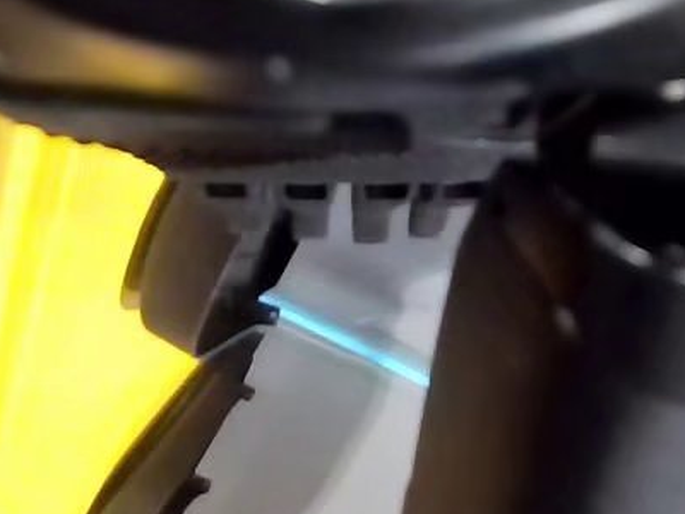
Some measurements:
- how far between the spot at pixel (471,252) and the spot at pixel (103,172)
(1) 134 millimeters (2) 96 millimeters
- (1) 134 millimeters
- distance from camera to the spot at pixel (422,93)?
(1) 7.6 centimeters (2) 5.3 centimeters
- (2) 5.3 centimeters
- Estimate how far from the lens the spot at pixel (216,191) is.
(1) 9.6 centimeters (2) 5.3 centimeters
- (1) 9.6 centimeters
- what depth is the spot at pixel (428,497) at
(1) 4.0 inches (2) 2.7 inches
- (2) 2.7 inches
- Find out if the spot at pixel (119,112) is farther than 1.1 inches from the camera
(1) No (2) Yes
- (2) Yes
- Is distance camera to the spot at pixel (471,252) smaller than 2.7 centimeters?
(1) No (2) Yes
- (1) No
